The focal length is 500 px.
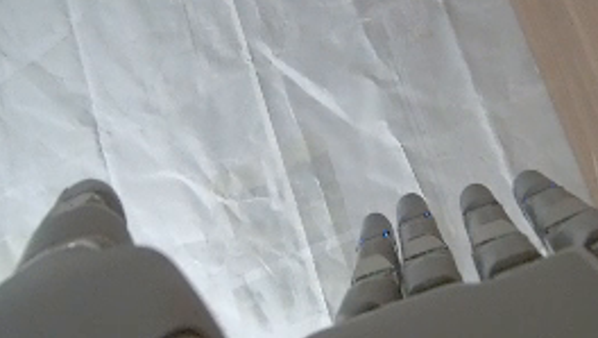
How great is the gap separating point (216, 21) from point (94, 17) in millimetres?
196

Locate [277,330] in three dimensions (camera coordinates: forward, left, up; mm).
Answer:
(606, 22, -175)

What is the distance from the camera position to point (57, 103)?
0.753 meters

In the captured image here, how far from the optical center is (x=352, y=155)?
1.978 feet

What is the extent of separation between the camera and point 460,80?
1.876ft

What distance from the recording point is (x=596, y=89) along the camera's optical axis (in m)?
0.393

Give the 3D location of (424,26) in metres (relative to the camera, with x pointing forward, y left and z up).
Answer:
(0.593, -0.154, 0.158)

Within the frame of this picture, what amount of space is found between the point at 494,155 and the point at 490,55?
0.108 metres

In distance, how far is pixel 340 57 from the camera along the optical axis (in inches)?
24.52

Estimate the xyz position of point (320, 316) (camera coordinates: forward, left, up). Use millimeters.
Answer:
(591, -28, -158)

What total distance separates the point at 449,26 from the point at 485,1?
0.049 meters

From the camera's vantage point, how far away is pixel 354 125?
60.7 cm

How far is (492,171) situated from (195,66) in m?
0.402

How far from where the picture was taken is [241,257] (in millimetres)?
633

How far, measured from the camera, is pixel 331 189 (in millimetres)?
605

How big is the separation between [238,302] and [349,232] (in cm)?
15.9

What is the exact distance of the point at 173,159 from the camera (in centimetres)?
68.1
